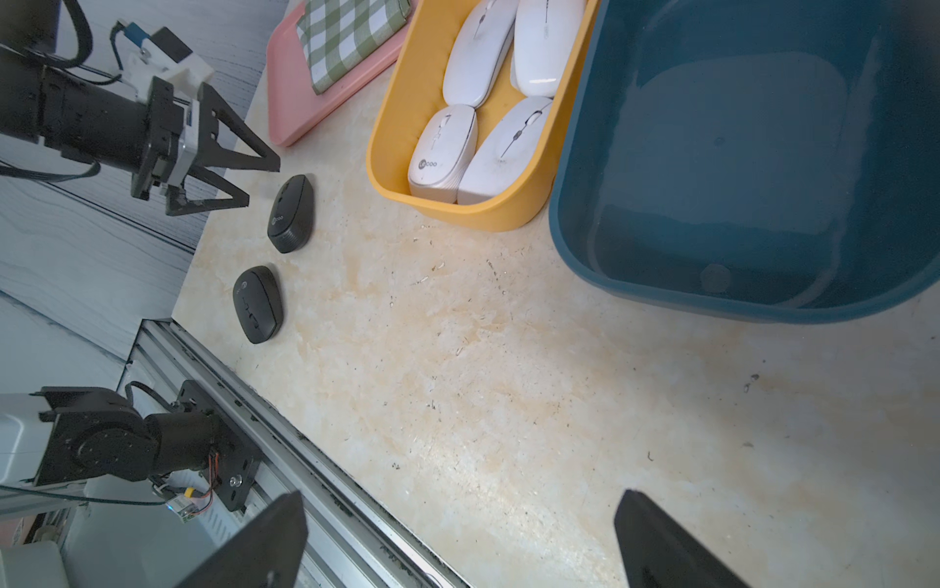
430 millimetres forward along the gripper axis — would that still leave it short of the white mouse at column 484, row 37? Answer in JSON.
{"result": false}

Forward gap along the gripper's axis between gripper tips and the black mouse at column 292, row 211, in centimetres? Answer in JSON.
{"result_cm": 32.4}

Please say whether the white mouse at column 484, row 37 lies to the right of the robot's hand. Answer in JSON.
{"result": true}

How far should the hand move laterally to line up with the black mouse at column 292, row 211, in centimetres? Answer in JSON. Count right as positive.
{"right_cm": -20.2}

